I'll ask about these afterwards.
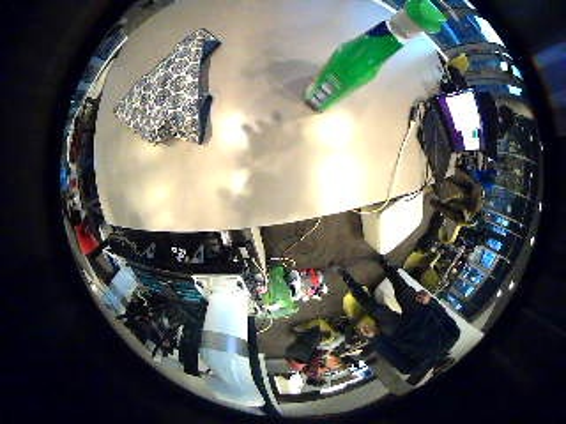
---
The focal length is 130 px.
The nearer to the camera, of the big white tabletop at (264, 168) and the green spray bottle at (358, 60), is the green spray bottle.
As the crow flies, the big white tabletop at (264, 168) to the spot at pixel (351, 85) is 21.5 centimeters.
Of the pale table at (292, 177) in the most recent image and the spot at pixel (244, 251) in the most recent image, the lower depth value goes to the pale table at (292, 177) in the most recent image.
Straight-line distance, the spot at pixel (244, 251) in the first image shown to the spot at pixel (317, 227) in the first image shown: 71.2 centimeters.
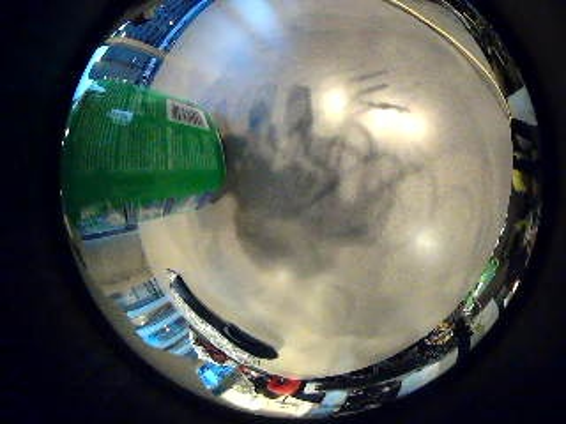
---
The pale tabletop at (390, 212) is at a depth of 7.5 centimeters.
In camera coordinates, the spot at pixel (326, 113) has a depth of 8.7 centimeters.
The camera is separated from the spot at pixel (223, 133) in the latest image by 11.5 centimeters.
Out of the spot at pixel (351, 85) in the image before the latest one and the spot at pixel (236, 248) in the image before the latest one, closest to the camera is the spot at pixel (351, 85) in the image before the latest one.
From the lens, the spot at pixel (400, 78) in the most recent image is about 7.0 centimeters away.
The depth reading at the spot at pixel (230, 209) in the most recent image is 11.1 centimeters.
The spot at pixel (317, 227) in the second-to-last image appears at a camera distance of 116.4 centimeters.
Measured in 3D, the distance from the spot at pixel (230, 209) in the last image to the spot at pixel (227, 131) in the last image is 7.3 centimeters.
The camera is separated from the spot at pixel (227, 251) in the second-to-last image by 59.5 centimeters.
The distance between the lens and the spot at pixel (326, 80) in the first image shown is 16.7 centimeters.
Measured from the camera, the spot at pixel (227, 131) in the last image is 11.3 centimeters away.
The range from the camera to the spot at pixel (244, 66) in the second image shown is 11.0 centimeters.
